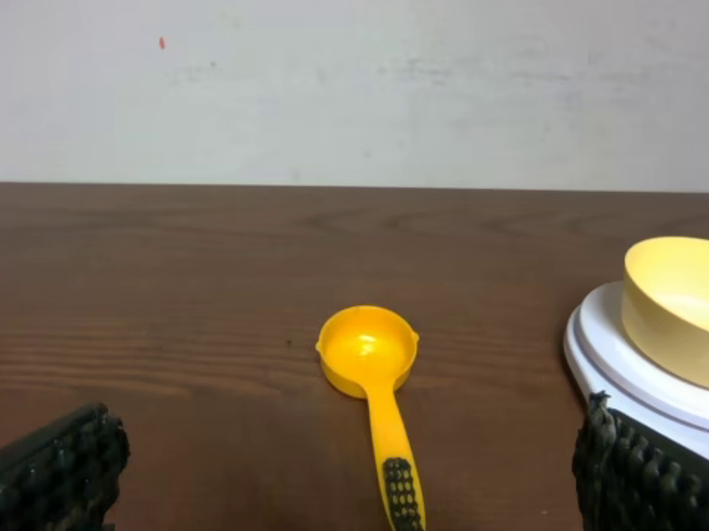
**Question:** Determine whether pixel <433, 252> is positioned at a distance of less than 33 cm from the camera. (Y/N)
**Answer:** N

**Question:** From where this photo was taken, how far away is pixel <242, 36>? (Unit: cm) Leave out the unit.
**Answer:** 51.8

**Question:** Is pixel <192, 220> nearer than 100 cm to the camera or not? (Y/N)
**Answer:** Y

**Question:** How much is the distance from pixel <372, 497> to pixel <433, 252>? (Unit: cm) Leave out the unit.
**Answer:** 26.5

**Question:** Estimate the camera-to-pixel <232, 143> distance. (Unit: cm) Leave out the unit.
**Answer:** 58.5

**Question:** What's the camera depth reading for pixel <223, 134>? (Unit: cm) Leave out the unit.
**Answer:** 57.9

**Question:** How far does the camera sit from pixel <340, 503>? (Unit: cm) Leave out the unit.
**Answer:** 25.4

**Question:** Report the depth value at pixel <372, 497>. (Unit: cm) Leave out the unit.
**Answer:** 25.7

